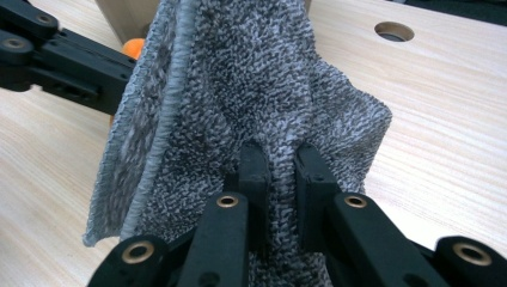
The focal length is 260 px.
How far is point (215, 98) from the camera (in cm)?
10.1
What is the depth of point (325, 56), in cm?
31.1
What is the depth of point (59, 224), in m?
0.192
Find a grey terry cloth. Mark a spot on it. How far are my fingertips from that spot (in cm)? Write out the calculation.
Where the fingertips would meet: at (273, 158), depth ≈ 11.2 cm
Grey terry cloth: at (233, 84), depth ≈ 10.0 cm
Forward = object depth - fingertip depth = 10.0 - 11.2 = -1.2 cm
Right of the fingertips ≈ -1.6 cm
Down from the fingertips ≈ -2.9 cm
Distance = sqrt(forward^2 + right^2 + down^2) = sqrt((-1.2)^2 + (-1.6)^2 + (-2.9)^2) = 3.5 cm
